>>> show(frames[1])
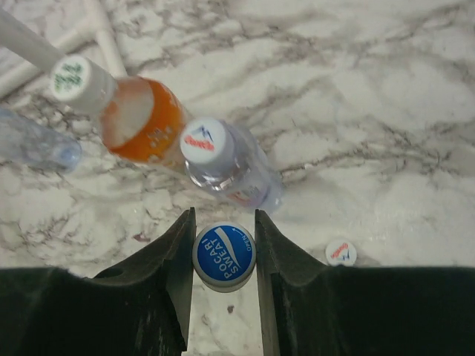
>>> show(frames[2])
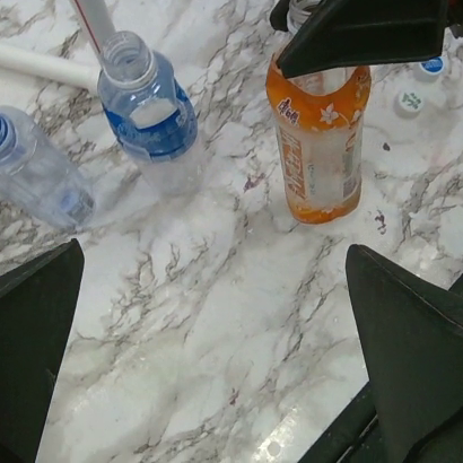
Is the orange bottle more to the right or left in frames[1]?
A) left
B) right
A)
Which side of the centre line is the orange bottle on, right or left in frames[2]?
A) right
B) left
A)
